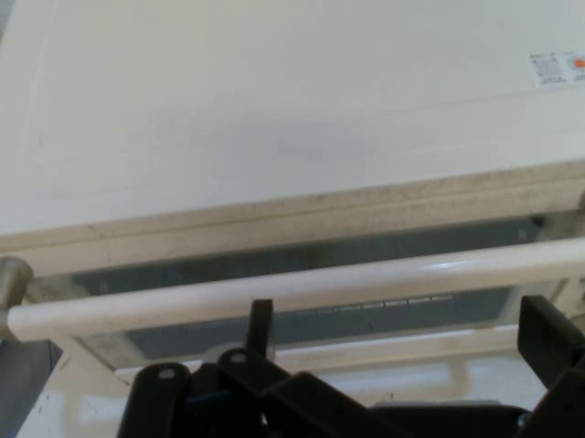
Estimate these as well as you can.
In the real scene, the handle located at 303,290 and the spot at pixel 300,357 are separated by 20.6 cm, point to point.
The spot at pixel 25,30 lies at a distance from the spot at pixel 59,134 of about 12.0 cm.
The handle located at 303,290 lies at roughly 31.4 cm from the camera.
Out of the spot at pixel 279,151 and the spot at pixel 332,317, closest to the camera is the spot at pixel 279,151.
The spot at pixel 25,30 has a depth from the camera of 43.0 cm.
